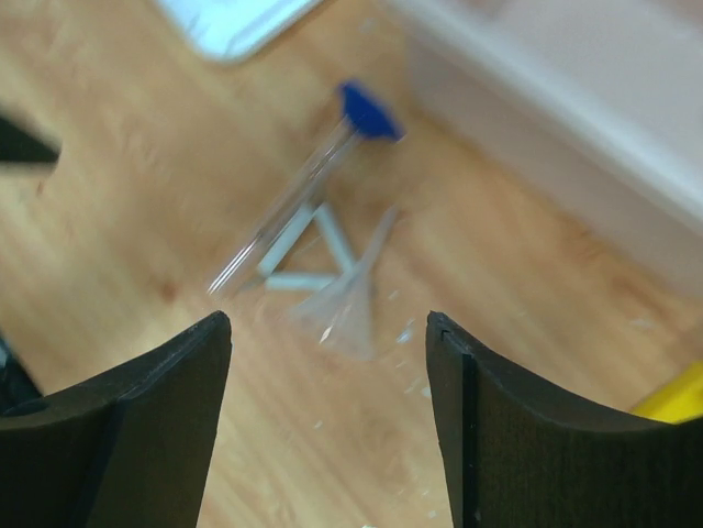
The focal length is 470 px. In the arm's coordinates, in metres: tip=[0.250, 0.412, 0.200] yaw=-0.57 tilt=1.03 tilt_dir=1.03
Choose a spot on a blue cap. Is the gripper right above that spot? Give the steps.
Blue cap: pixel (372, 121)
Where the gripper would land: (352, 331)
Error right in the picture ≈ 0.015 m
Error up in the picture ≈ 0.136 m
Picture right, in the arm's axes = (cos(yaw), sin(yaw)) = (cos(-0.57), sin(-0.57)) = (0.842, -0.540)
Picture up, in the arm's axes = (-sin(yaw), cos(yaw)) = (0.540, 0.842)
Move = error right * picture right + error up * picture up = 0.015 * (0.842, -0.540) + 0.136 * (0.540, 0.842) = (0.086, 0.106) m
Target = tip + move = (0.250, 0.412) + (0.086, 0.106) = (0.336, 0.518) m
Distance to move = sqrt(0.086^2 + 0.106^2) = 0.136 m
Lined up (within 0.02 m)? 0.136 >= 0.02, so no
